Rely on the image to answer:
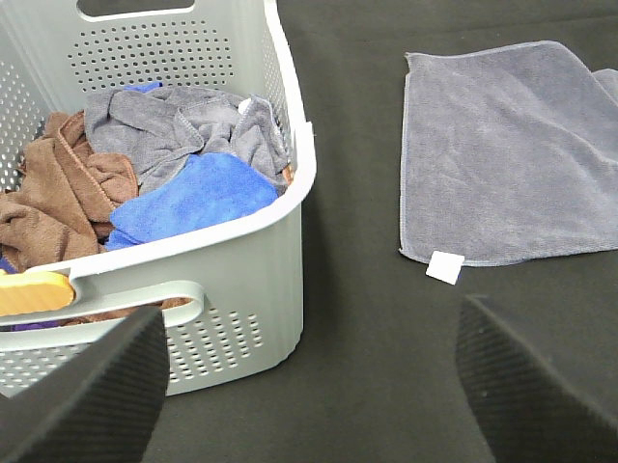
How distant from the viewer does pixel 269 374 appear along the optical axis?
1.213 feet

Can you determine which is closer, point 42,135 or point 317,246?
point 317,246

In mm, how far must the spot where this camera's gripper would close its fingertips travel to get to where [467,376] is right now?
40

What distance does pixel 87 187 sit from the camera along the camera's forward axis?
0.423 meters

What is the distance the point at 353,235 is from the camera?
456 millimetres

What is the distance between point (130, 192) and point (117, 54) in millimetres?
177

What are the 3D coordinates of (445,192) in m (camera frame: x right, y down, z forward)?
(0.142, -0.018, 0.491)

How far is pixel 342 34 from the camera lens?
0.704m

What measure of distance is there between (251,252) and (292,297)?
0.081 meters

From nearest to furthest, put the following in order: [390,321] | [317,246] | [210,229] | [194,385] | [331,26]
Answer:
[210,229] < [194,385] < [390,321] < [317,246] < [331,26]

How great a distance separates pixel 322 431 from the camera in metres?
0.343

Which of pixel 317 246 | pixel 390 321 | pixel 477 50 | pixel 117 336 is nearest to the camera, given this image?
pixel 117 336

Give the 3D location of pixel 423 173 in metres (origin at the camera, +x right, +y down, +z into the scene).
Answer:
(0.124, -0.040, 0.510)

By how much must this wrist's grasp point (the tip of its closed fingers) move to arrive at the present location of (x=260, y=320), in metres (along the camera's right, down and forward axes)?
(-0.030, 0.039, 0.183)

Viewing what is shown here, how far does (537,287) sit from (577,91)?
0.289m

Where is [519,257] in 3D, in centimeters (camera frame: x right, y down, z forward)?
(19.3, 4.3, 43.5)

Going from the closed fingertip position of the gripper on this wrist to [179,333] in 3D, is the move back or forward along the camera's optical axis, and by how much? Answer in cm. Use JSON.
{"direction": "forward", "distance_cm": 16.0}

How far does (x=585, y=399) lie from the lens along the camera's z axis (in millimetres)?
73

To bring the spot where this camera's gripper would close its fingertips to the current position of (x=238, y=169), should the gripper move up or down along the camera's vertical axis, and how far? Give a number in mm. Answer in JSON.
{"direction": "up", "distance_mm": 69}

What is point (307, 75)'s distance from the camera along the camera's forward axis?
2.083 feet

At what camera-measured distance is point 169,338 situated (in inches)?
11.22

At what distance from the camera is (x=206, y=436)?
34.3cm

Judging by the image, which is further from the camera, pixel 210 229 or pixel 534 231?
pixel 534 231

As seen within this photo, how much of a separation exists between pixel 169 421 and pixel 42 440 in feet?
1.033

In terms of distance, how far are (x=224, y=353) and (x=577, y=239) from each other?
1.110 feet

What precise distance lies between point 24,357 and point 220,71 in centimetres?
37.1
